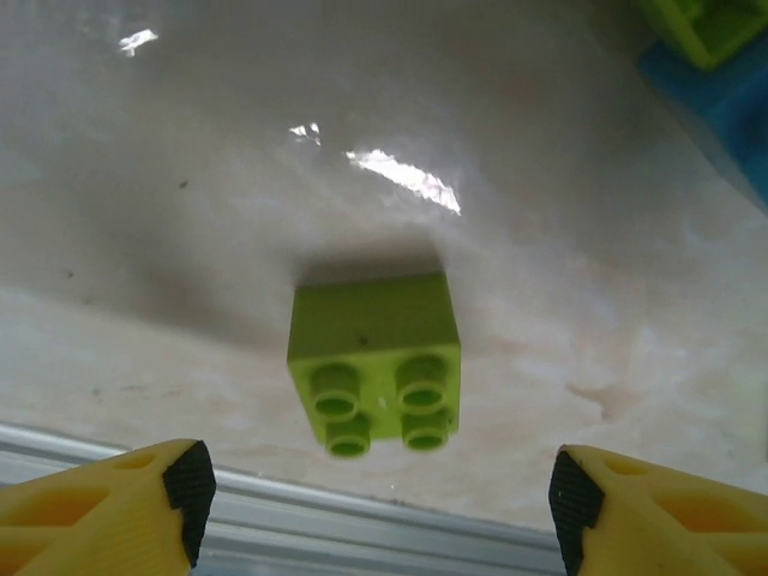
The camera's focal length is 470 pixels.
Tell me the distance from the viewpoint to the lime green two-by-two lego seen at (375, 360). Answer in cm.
~8 centimetres
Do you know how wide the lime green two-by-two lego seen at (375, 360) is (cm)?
~3 centimetres
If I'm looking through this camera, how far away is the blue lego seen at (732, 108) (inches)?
~2 inches
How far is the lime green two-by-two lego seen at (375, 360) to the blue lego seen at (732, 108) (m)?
~0.06 metres
